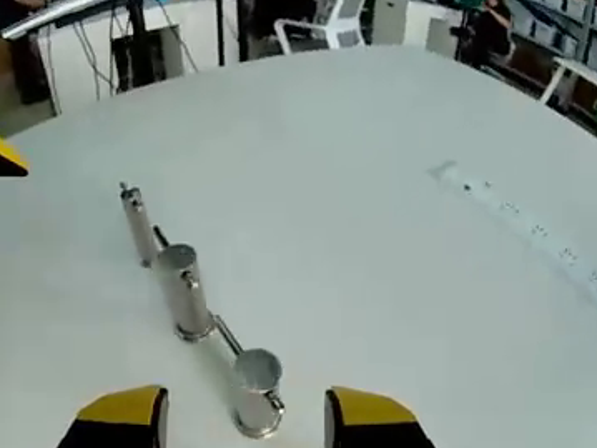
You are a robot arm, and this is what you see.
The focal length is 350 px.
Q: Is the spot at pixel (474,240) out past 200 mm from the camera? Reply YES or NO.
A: YES.
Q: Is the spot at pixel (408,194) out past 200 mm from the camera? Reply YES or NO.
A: YES.
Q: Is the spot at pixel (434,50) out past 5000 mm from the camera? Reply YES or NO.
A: NO.
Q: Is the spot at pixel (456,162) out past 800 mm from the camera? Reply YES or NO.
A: NO.
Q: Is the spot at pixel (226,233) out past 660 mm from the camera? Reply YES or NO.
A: NO.
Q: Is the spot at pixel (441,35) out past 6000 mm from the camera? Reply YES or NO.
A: NO.
